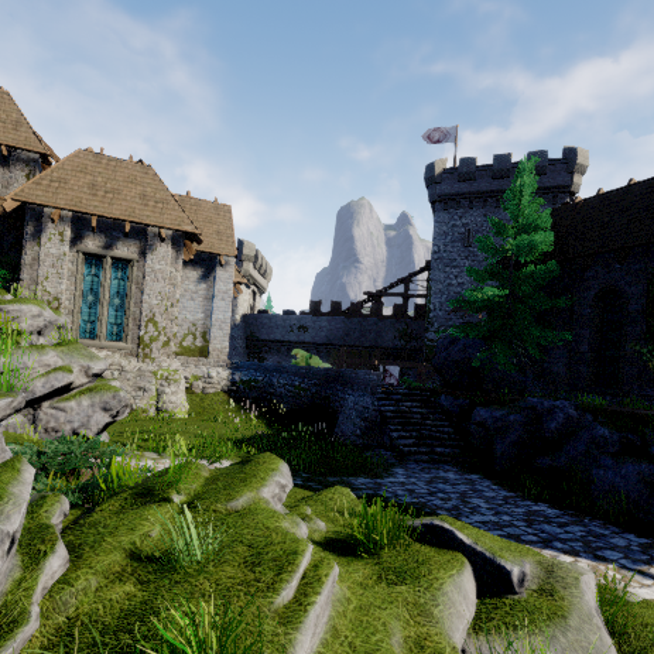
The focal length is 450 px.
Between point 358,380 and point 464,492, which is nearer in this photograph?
point 464,492

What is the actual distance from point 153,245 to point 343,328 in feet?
85.3

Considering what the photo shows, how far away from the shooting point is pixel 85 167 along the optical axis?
735 inches

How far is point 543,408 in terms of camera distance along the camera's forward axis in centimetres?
1240

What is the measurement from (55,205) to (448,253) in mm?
30404

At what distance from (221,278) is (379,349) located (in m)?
19.2

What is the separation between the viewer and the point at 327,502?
26.0ft

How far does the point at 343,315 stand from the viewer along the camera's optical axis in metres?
44.0

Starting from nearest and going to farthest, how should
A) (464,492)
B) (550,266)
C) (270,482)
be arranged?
(270,482) < (464,492) < (550,266)

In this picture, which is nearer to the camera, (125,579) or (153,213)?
(125,579)

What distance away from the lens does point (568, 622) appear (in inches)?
185

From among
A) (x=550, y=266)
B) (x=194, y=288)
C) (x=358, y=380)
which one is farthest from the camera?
(x=194, y=288)

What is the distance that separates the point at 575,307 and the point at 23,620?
21.1m

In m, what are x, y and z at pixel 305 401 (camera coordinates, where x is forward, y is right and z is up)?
(19.00, -0.95, -3.23)

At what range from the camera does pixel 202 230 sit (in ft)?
75.6

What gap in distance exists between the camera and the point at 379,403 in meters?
15.7

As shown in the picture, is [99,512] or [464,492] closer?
[99,512]

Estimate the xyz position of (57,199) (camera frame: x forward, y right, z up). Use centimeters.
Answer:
(1698, -1038, 484)

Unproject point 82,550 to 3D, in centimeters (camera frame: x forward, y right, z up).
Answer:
(422, -247, -225)

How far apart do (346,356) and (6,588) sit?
3923 centimetres

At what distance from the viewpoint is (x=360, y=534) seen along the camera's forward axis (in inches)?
215

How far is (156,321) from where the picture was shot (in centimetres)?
1848

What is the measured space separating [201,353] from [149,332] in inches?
172
